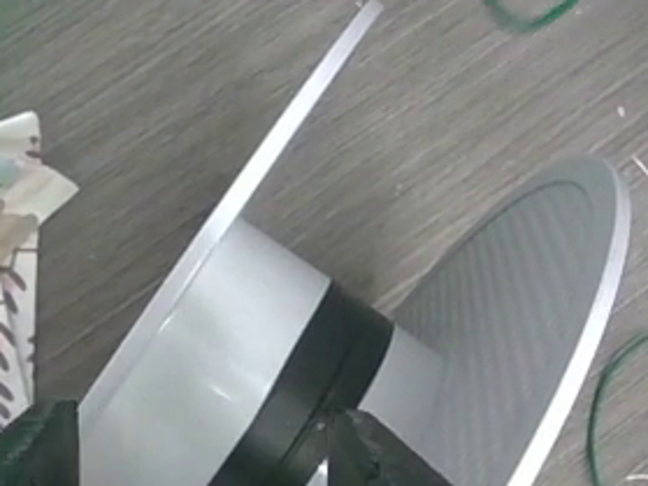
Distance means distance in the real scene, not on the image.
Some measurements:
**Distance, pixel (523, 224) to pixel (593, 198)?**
4.2 cm

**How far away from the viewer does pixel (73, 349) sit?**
34.2 cm

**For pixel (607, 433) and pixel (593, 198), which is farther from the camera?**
pixel (607, 433)

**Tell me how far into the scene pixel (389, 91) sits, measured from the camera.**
38.2 cm

